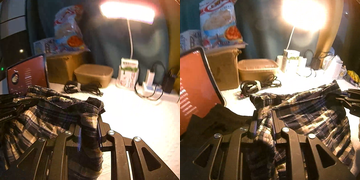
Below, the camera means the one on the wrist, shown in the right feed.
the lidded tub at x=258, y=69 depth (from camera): 29.5 cm
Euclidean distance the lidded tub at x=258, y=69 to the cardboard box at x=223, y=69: 12.2 cm
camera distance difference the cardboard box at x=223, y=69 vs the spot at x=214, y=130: 10.3 cm
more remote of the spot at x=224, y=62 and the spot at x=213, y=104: The spot at x=224, y=62
